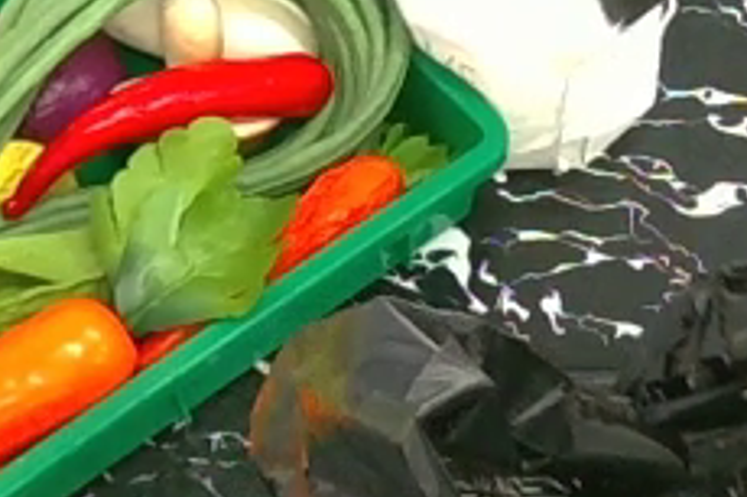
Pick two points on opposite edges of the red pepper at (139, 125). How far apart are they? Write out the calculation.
True size ≈ 13.7 cm
Opposite edges: (37, 161), (323, 62)
Size in the image = √((323 − 37)² + (161 − 62)²) = 303 px
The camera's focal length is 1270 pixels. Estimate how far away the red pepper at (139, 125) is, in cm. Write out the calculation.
Distance from the camera = focal length × true size ÷ size in the image = 1270 × 13.7 ÷ 303 = 57.4 cm
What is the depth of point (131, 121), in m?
0.55
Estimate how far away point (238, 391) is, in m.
0.57
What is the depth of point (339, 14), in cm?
57.8
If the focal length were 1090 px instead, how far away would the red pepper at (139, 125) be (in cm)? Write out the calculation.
Distance from the camera = focal length × true size ÷ size in the image = 1090 × 13.7 ÷ 303 = 49.3 cm
